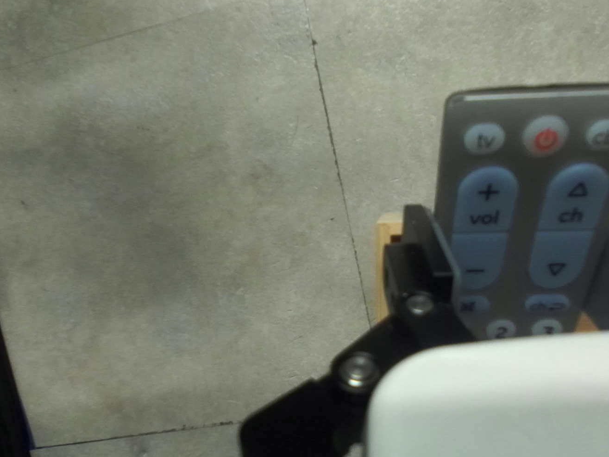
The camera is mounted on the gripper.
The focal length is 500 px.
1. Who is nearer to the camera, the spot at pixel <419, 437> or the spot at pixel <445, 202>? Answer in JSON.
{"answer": "spot at pixel <419, 437>"}
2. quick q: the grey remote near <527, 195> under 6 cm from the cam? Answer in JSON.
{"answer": false}
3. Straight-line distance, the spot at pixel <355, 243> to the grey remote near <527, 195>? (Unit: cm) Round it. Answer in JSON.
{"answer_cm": 23}
